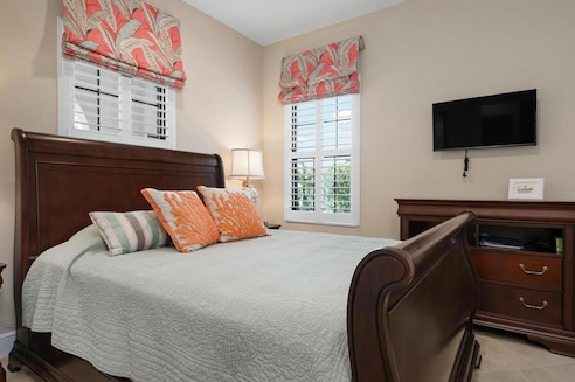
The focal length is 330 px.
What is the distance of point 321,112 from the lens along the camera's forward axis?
371 cm

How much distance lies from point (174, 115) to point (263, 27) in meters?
1.50

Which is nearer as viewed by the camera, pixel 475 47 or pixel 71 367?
pixel 71 367

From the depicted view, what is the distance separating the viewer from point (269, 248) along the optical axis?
2.02m

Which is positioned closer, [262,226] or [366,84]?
[262,226]

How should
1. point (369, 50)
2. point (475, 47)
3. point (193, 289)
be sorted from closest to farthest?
1. point (193, 289)
2. point (475, 47)
3. point (369, 50)

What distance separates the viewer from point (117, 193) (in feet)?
8.04

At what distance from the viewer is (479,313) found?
247cm

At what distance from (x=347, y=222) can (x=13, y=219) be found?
9.18 ft

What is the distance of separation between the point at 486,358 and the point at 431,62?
8.03ft

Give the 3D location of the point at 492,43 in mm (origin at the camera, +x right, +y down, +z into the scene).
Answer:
(1736, -1249, 2792)

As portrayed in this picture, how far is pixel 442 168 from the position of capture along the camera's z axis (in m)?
3.02

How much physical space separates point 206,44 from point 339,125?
164 centimetres

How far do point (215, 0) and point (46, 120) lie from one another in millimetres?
1894

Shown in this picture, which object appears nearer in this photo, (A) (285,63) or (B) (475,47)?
(B) (475,47)

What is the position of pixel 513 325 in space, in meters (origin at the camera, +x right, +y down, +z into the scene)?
(1.59, 0.94, 2.35)

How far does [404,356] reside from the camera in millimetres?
901

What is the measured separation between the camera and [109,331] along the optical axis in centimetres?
140

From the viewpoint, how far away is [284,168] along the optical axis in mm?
3984

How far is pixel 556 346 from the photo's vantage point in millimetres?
2191

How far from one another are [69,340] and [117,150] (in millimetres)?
1385

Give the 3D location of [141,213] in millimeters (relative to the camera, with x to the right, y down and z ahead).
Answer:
(-940, 142, 2128)

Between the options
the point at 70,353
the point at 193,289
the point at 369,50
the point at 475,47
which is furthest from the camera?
the point at 369,50
